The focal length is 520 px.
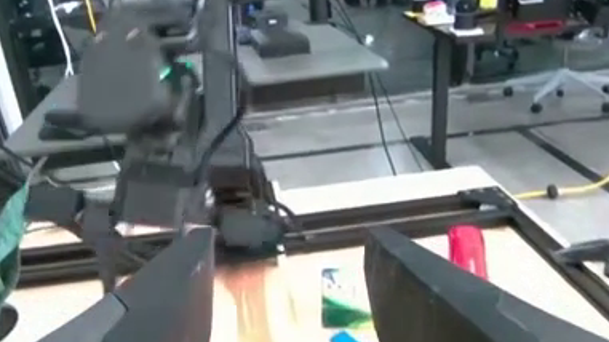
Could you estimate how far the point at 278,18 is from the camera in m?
1.330

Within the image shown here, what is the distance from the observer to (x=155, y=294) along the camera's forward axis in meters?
0.071

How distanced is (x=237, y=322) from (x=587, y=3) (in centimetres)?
227.5

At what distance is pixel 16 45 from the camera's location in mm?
3266

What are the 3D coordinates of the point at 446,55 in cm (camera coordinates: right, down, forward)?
(69.2, -57.2, 262.4)

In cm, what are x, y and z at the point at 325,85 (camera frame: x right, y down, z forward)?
(3.8, -16.8, 102.2)

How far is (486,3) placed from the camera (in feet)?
8.547

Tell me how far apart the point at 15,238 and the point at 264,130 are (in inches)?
127.61

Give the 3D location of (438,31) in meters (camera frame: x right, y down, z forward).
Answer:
(0.617, -0.652, 2.471)

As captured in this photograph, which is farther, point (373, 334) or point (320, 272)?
point (320, 272)

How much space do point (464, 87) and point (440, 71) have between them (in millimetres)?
1229

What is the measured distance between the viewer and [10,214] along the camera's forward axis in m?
0.442

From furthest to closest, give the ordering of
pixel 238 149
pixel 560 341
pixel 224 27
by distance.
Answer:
pixel 238 149, pixel 224 27, pixel 560 341

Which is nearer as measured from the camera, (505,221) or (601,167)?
(505,221)

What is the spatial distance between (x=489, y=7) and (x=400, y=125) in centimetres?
109.8

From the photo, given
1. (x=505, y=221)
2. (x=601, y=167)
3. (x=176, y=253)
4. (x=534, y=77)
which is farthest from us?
(x=534, y=77)

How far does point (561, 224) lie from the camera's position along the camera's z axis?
92.64 inches

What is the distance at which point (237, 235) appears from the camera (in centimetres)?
66.6

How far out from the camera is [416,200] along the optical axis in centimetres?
77.2

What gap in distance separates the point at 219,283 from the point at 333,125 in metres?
3.028

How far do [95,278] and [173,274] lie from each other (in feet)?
2.118

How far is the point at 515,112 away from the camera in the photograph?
11.815 feet

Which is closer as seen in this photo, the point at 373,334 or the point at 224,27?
the point at 224,27
